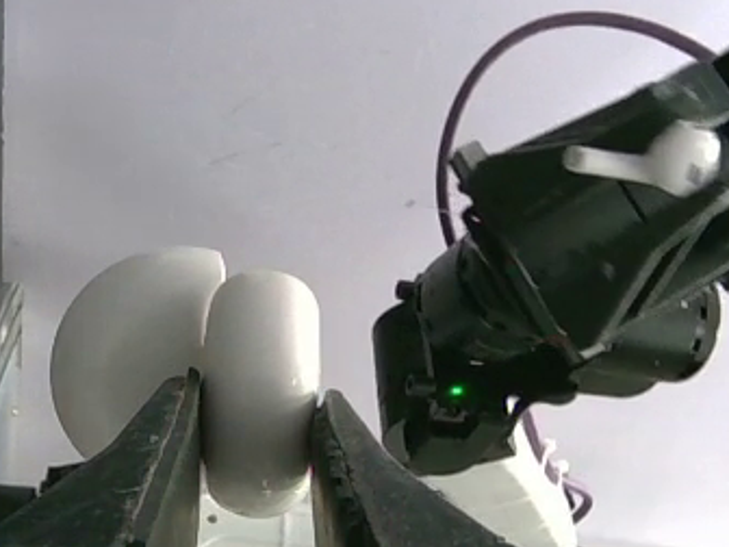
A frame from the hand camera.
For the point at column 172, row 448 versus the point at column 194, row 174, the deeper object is the point at column 194, row 174.
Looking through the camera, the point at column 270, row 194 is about 77.2 cm away.
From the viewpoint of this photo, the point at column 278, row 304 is 14.3 cm away.
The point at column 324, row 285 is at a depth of 82.3 cm.
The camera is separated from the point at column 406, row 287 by 43.5 cm.
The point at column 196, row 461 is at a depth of 13.0 cm.
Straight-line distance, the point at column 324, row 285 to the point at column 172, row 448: 71.5 cm.
